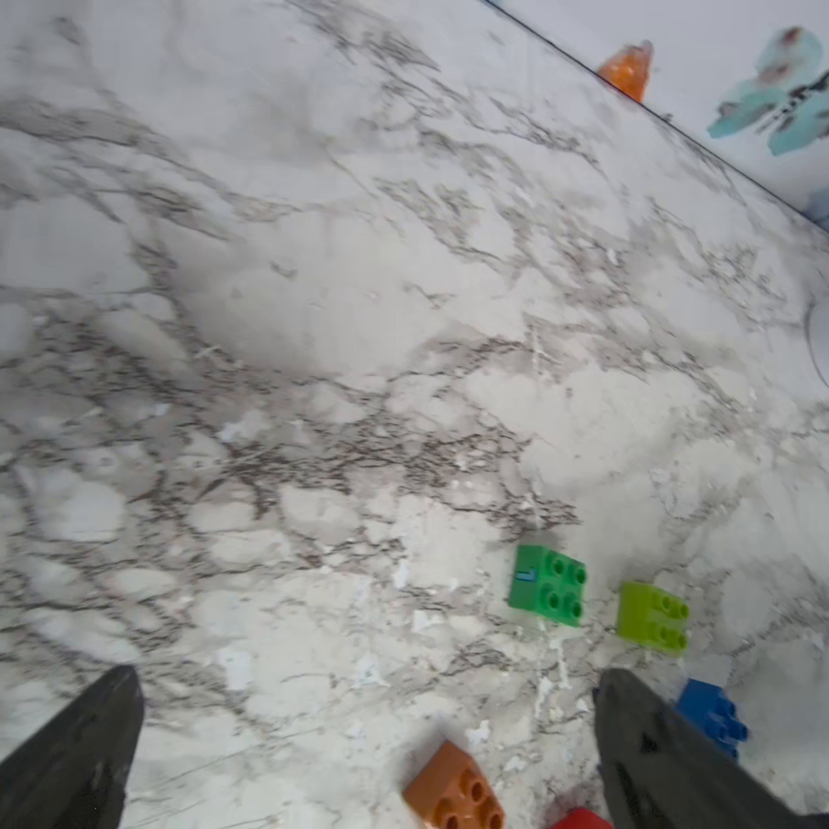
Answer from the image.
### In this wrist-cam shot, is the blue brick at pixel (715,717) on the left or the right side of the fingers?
Compared with the jaws, the blue brick at pixel (715,717) is off to the right.

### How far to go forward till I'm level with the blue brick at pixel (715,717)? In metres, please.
Looking down the gripper's axis, the fingertips are behind the blue brick at pixel (715,717) by 0.109 m.

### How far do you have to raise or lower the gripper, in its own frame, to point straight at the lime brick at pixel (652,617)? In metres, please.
The up/down move of the end effector in its own frame that lines it up with the lime brick at pixel (652,617) is 0.126 m down.

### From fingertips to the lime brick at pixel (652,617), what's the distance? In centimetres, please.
The straight-line distance between the gripper tips and the lime brick at pixel (652,617) is 24.4 cm.

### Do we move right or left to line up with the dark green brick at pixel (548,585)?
Relative to the gripper, the dark green brick at pixel (548,585) is on the right.

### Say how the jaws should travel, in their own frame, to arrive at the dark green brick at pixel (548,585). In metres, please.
In the tool frame, the offset from the fingertips to the dark green brick at pixel (548,585) is 0.096 m to the right, 0.092 m down and 0.118 m forward.

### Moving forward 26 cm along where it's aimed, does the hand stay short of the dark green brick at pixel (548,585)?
nope

